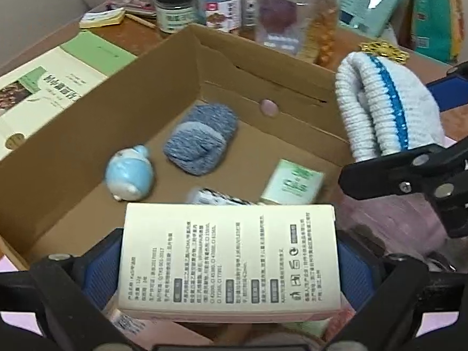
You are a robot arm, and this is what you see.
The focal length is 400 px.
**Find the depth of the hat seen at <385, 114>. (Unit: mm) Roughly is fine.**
166

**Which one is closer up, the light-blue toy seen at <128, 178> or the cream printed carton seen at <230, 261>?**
cream printed carton

